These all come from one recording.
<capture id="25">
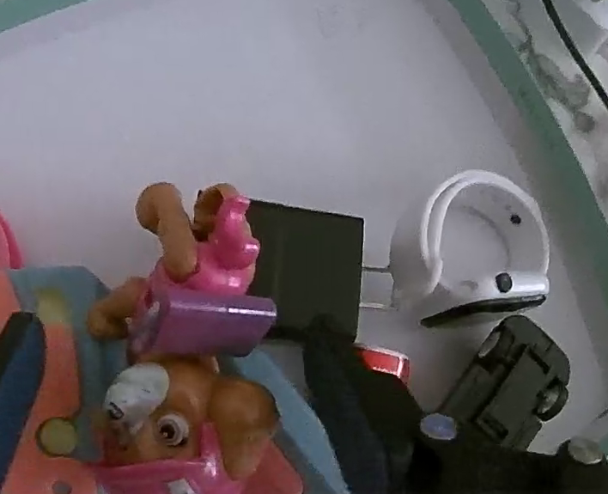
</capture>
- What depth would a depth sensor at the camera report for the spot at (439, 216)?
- Approx. 157 millimeters
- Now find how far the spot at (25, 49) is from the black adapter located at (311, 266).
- Approx. 151 millimeters
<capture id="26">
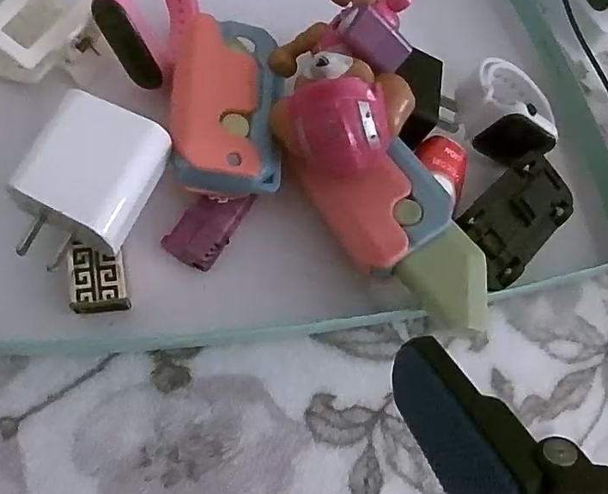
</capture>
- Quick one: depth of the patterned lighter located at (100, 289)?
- Approx. 172 millimeters
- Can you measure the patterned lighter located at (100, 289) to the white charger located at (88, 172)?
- Approx. 42 millimeters
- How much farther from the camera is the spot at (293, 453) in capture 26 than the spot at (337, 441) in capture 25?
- 90 millimeters
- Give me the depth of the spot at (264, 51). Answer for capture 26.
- Approx. 201 millimeters
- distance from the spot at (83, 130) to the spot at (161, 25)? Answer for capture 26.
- Approx. 101 millimeters
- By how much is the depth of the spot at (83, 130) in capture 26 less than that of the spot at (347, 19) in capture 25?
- 51 millimeters
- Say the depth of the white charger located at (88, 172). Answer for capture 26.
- Approx. 155 millimeters
